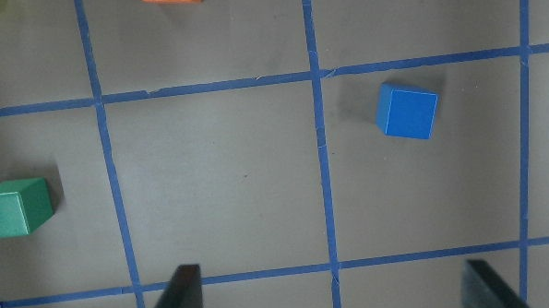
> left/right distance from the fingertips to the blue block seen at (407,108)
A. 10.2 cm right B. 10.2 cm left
A
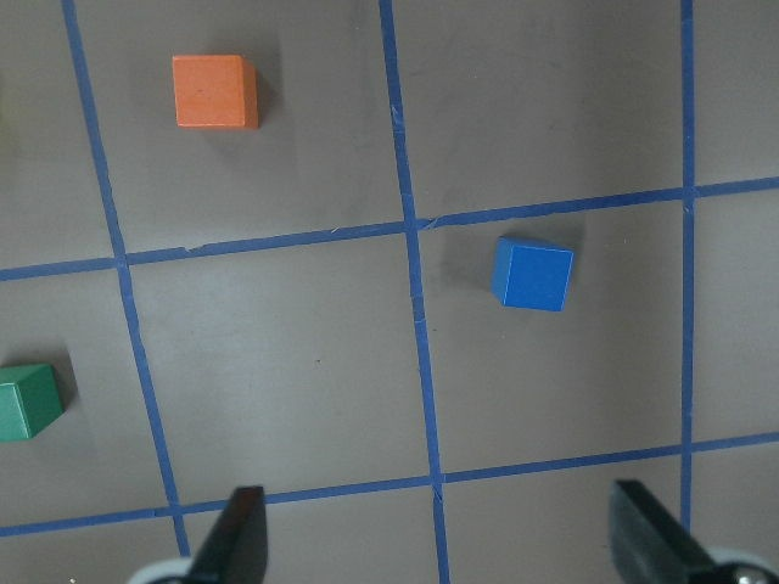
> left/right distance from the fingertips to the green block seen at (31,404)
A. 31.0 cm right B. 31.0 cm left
B
